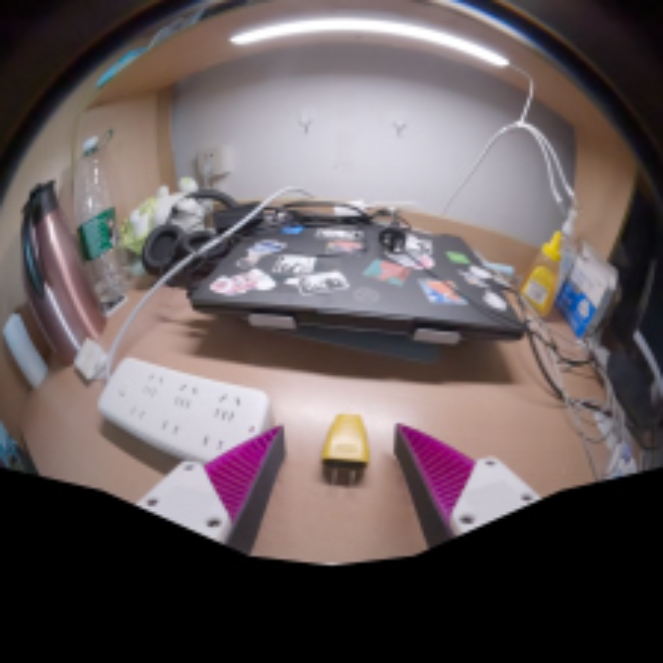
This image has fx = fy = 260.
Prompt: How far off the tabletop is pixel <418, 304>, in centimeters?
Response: Measured up from the tabletop, pixel <418, 304> is at 6.0 cm.

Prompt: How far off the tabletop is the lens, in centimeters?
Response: The camera is 19.9 cm above the tabletop.

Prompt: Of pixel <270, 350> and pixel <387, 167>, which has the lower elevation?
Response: Of pixel <270, 350> and pixel <387, 167>, pixel <270, 350> is lower.

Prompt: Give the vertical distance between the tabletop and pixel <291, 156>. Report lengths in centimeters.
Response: Relative to the tabletop, the height of pixel <291, 156> is 16.0 cm.

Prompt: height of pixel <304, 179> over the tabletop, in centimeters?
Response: Pixel <304, 179> is 9.5 cm above the tabletop.

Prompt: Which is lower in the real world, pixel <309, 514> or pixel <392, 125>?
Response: Of pixel <309, 514> and pixel <392, 125>, pixel <309, 514> is lower.

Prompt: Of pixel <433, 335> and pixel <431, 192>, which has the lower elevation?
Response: Of pixel <433, 335> and pixel <431, 192>, pixel <433, 335> is lower.

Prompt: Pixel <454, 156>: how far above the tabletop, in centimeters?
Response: Measured up from the tabletop, pixel <454, 156> is at 20.8 cm.

